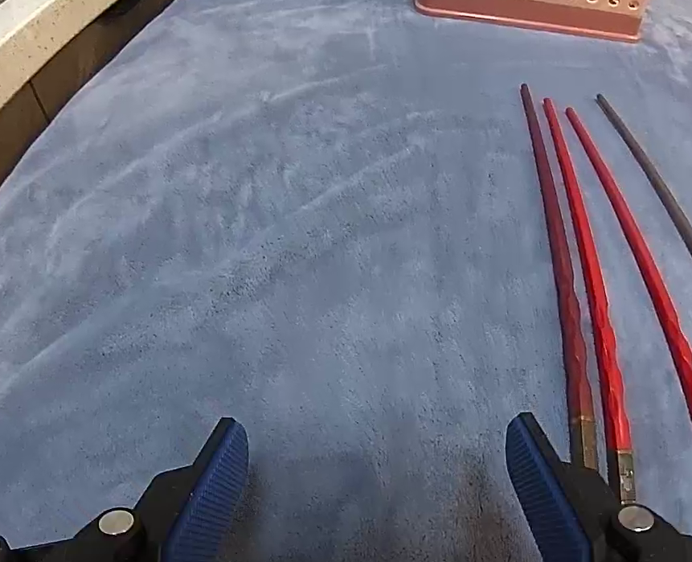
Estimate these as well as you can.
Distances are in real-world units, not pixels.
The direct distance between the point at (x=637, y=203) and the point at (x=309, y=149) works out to 17 centimetres.
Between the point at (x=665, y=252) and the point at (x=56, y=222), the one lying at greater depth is the point at (x=56, y=222).
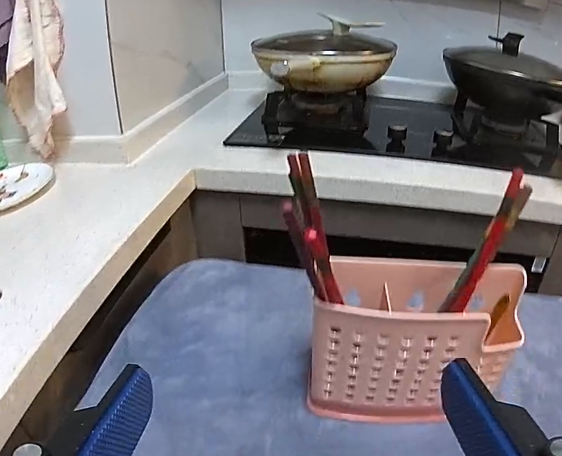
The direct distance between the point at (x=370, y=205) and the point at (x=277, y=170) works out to 17 centimetres.
